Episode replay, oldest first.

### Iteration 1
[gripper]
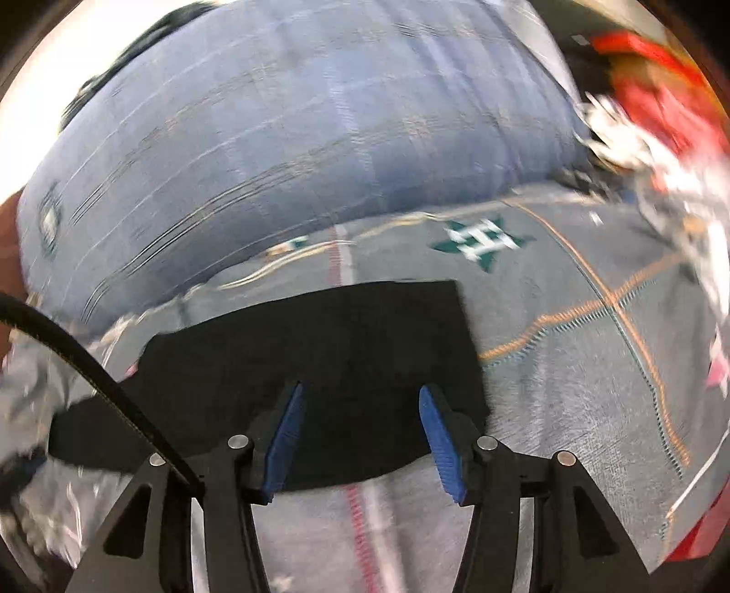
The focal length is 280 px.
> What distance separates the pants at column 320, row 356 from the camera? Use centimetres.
Depth: 19.0 centimeters.

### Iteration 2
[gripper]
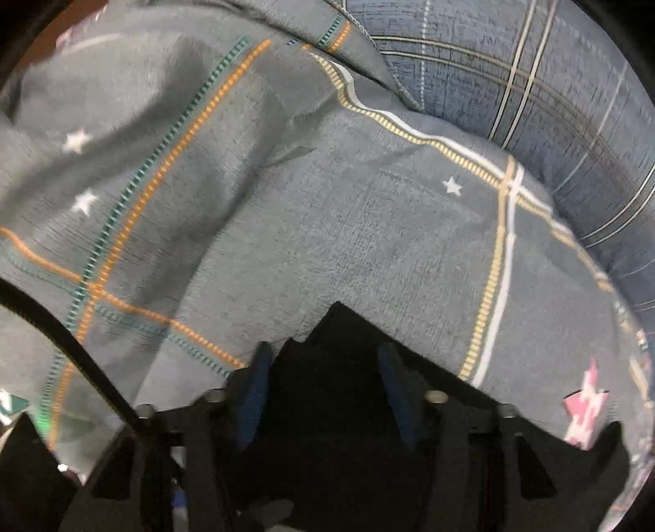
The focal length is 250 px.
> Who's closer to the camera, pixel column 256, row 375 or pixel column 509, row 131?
Pixel column 256, row 375, I think.
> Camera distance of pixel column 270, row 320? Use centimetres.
About 13.5 centimeters from the camera.
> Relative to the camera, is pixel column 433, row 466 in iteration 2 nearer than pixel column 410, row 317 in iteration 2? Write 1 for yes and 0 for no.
1
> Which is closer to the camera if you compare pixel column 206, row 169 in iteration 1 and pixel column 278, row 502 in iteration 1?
Pixel column 278, row 502 in iteration 1.
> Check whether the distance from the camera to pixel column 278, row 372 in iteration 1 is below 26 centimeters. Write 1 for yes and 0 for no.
1
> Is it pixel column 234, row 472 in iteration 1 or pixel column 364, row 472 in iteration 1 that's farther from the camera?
Pixel column 364, row 472 in iteration 1 is further.
